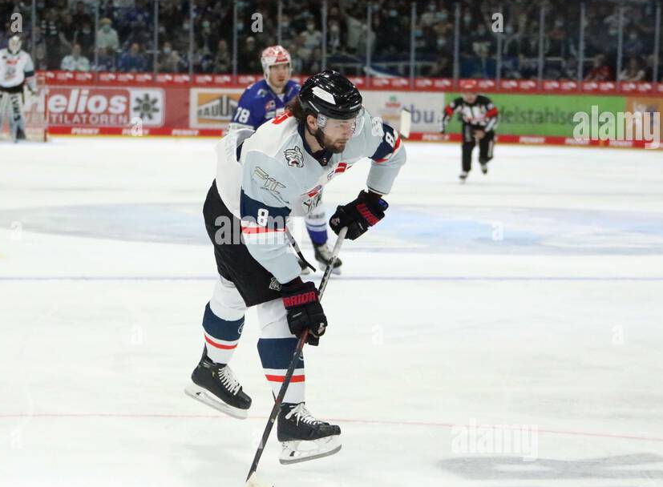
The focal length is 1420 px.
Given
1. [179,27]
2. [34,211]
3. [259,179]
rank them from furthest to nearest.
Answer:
[179,27], [34,211], [259,179]

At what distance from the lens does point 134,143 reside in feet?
79.9

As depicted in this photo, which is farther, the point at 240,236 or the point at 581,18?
the point at 581,18

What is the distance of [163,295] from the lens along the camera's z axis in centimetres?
863

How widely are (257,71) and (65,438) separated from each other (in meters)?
22.0

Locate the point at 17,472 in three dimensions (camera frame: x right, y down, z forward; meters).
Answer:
(-1.04, 0.76, 4.63)

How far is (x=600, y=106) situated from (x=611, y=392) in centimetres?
2184

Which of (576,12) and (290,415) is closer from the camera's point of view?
(290,415)

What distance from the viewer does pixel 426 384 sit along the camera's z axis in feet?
20.6

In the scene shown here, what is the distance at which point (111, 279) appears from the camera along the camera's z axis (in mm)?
9162

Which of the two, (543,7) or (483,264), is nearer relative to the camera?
(483,264)

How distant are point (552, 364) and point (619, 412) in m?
0.99

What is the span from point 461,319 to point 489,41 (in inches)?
779

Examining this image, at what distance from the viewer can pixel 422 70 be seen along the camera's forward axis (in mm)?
27268

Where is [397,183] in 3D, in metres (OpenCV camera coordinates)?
(0.82, -0.76, 17.80)

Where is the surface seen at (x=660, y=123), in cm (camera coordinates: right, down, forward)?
(619, -226, 2715)

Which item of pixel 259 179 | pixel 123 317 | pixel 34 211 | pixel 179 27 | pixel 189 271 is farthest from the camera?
pixel 179 27

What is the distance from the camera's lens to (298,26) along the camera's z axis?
88.7ft

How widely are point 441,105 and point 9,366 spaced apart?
2171cm

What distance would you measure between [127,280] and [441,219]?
5344mm

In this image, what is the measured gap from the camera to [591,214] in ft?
48.3

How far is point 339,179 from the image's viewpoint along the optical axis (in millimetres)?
18078

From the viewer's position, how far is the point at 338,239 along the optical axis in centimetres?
546
